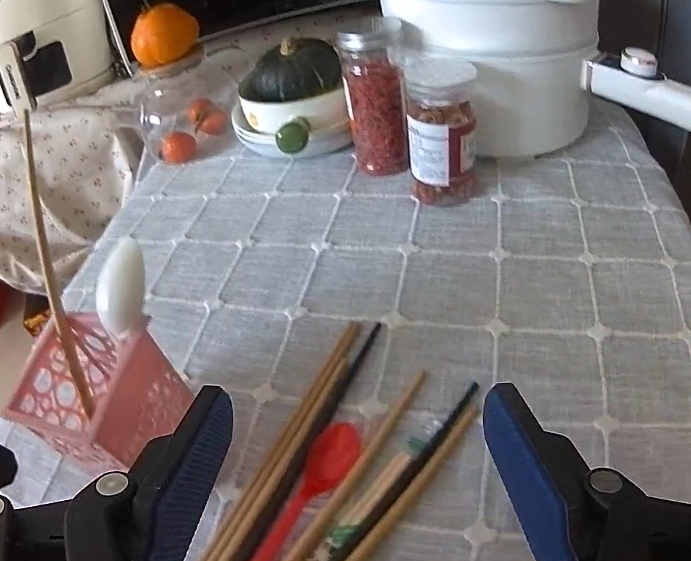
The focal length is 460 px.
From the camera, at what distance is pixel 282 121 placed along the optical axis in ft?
1.417

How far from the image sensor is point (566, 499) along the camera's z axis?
0.237 feet

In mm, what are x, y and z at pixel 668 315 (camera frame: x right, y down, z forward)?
(232, 26, 269)

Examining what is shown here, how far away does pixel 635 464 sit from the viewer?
0.683 ft

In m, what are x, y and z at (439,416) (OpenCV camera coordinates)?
(0.056, 0.081, 0.261)

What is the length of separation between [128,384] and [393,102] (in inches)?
12.32

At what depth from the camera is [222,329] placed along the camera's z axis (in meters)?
0.337

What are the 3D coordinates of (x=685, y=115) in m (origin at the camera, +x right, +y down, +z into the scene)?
(0.286, -0.139, 0.289)

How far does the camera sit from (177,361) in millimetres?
323

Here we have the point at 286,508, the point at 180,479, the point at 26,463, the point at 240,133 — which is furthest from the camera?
the point at 240,133

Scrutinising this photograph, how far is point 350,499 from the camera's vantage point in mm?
233

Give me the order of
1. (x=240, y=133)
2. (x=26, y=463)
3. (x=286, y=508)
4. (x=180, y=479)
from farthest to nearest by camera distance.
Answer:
(x=240, y=133), (x=26, y=463), (x=286, y=508), (x=180, y=479)

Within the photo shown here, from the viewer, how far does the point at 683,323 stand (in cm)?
26.1

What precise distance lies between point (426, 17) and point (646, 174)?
0.259 metres

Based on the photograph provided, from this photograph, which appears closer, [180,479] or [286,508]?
[180,479]

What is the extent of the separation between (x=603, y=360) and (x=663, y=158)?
372 mm

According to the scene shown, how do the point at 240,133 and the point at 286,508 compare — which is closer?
the point at 286,508

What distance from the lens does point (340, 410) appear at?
275 mm

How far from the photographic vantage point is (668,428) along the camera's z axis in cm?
21.6

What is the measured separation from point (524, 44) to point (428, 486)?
1.101 ft

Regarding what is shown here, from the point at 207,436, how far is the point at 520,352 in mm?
233

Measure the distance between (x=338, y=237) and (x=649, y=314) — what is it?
0.844 feet

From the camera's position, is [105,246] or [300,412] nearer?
[300,412]
